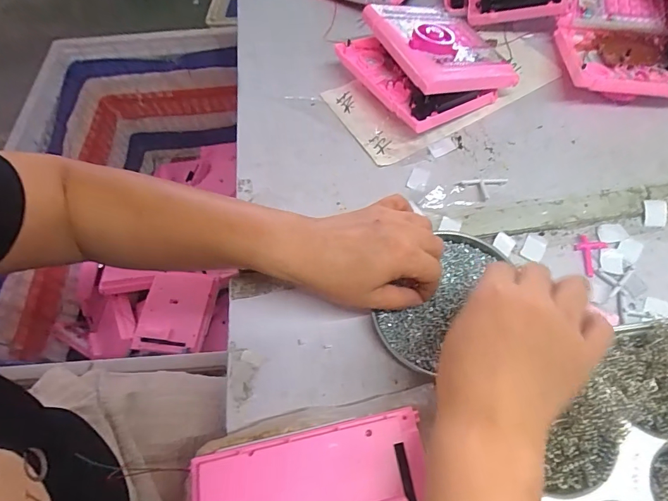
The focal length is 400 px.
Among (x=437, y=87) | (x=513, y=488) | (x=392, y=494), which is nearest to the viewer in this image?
(x=513, y=488)

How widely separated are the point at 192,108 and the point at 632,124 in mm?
1078

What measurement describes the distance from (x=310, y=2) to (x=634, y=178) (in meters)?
0.544

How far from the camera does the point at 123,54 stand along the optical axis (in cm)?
107.5

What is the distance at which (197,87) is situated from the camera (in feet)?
3.639

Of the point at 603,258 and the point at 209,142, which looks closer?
the point at 603,258

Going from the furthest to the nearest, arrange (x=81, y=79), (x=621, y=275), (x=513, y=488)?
(x=81, y=79), (x=621, y=275), (x=513, y=488)

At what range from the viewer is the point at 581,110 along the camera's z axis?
451 millimetres

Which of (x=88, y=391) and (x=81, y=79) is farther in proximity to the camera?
(x=81, y=79)

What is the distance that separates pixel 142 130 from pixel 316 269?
3.895 feet

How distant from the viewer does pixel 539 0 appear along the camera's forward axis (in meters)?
0.467

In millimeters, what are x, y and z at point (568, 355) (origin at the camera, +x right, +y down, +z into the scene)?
(135, 61, 216)

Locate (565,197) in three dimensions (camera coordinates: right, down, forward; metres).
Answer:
(0.243, -0.055, 0.395)

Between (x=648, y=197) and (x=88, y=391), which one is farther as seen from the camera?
(x=88, y=391)

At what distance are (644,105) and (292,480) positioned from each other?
1.772 ft

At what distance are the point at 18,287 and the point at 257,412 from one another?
79.6 centimetres

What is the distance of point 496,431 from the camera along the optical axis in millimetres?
192

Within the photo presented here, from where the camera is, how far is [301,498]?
26.2 cm

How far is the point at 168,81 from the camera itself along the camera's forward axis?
3.624ft

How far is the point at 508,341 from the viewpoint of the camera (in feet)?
0.706

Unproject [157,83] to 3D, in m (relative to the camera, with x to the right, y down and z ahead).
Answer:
(-0.468, -0.448, 1.109)

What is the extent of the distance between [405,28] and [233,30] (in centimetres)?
65.9

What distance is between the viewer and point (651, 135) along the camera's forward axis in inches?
16.48
